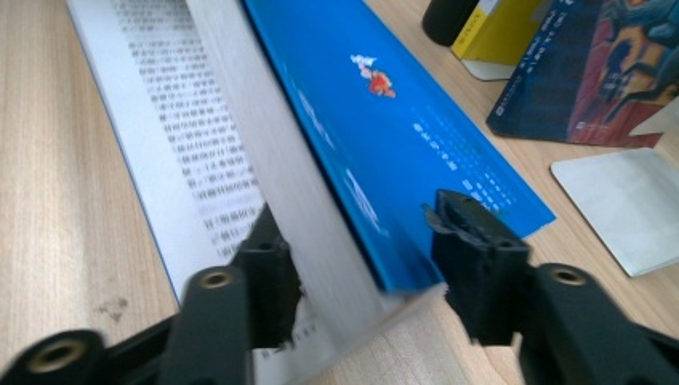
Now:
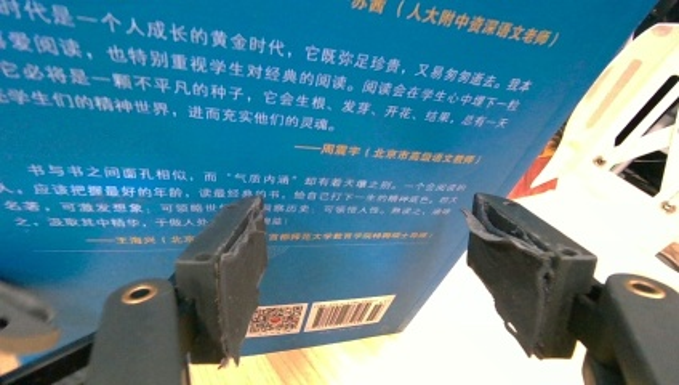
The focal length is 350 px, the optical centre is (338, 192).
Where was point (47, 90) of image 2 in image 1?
moved
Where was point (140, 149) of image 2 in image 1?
moved
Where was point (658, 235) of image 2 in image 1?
out of view
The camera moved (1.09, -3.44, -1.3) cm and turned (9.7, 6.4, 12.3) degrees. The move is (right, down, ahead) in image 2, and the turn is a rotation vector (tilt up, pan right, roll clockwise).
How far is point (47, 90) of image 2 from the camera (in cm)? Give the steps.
Same point in image 1: it moved, so can't triangulate
Depth by eye ≈ 7.7 cm
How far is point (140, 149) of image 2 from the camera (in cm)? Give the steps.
Same point in image 1: it moved, so can't triangulate
Depth by eye ≈ 9.1 cm
